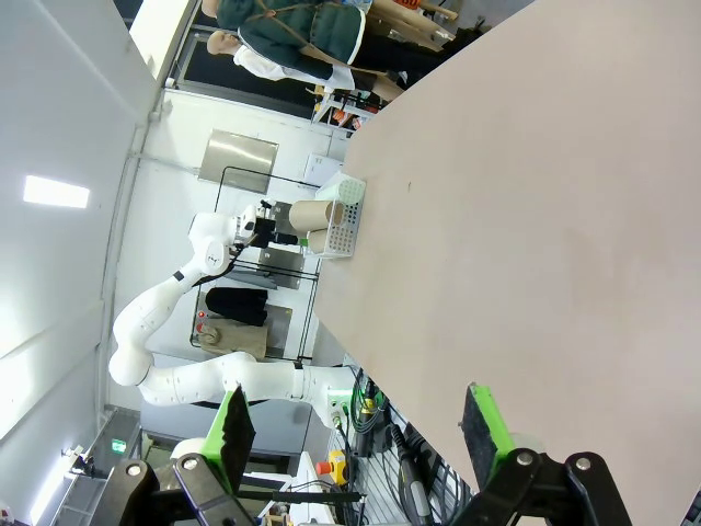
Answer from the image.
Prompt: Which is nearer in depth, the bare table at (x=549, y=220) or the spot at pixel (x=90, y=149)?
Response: bare table at (x=549, y=220)

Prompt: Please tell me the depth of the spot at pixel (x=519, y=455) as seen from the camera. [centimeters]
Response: 9.2

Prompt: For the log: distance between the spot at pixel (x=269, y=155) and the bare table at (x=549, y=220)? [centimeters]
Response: 404.3

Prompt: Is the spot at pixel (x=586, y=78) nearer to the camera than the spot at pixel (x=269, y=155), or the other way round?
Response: spot at pixel (x=586, y=78)

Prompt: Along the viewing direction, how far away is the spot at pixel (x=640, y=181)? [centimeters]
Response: 25.4

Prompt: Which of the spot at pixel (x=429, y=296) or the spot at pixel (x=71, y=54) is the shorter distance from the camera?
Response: spot at pixel (x=429, y=296)

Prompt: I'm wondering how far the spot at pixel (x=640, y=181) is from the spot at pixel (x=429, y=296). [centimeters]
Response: 34.6

